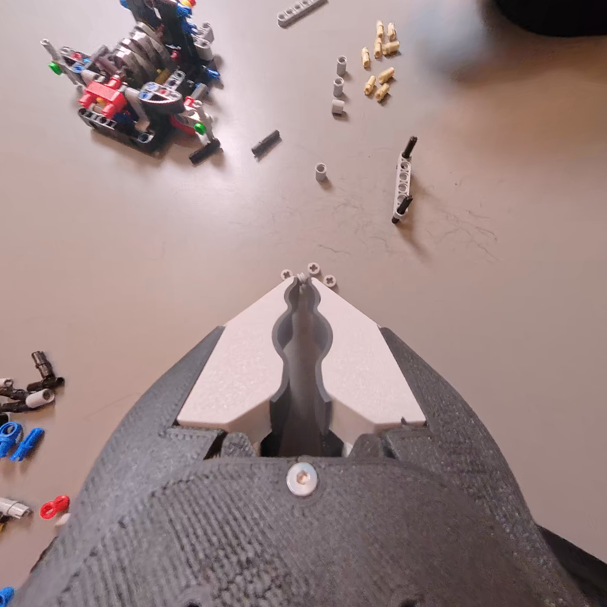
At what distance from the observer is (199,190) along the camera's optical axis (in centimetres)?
17.2

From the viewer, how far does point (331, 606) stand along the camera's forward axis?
37 mm

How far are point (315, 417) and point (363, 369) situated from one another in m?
0.08

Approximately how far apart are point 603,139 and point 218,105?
0.28 m

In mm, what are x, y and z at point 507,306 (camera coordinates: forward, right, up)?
(156, 124, -2)

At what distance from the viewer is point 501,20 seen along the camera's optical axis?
0.21m

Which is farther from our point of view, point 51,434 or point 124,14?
point 124,14

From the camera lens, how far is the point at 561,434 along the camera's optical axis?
0.14 metres

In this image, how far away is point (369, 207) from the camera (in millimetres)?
170

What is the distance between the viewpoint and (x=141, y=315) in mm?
153

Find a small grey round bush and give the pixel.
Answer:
[302,278]

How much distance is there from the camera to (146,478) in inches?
2.11

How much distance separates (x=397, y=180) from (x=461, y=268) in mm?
70

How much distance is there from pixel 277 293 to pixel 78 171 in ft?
0.57

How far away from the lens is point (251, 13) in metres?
0.21

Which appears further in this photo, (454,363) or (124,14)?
(124,14)

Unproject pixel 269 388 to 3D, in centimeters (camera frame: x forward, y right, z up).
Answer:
(7.3, -0.9, -2.4)
